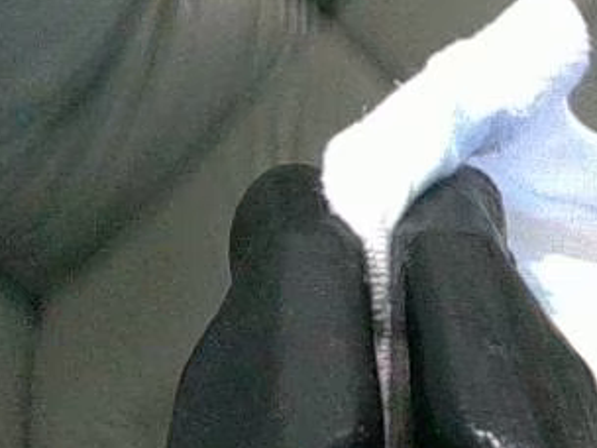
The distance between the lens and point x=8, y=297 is 39 inches.
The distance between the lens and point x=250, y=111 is 36 inches.
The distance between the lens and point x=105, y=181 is 36 inches.
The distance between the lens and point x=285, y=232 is 3 inches.
